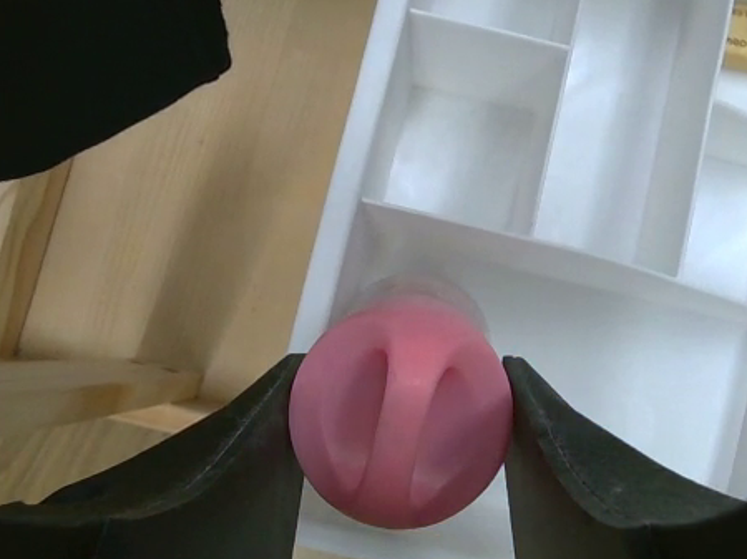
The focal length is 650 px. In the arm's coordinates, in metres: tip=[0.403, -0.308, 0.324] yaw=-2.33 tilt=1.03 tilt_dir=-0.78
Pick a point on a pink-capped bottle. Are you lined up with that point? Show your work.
Pink-capped bottle: at (402, 390)
Going straight down, the gripper lands at: (406, 368)
Offset right in the picture ≈ 0.000 m
Offset up in the picture ≈ -0.004 m
Picture right, in the arm's axes = (cos(yaw), sin(yaw)) = (cos(-2.33), sin(-2.33)) = (-0.688, -0.725)
Picture up, in the arm's axes = (-sin(yaw), cos(yaw)) = (0.725, -0.688)
Move = offset right × picture right + offset up × picture up = 0.000 × (-0.688, -0.725) + (-0.004) × (0.725, -0.688) = (-0.003, 0.003) m
New position = tip + move = (0.403, -0.308) + (-0.003, 0.003) = (0.400, -0.305) m
Distance to move = √((-0.003)² + 0.003²) = 0.004 m
Lined up (within 0.02 m)? 0.004 < 0.02, so yes
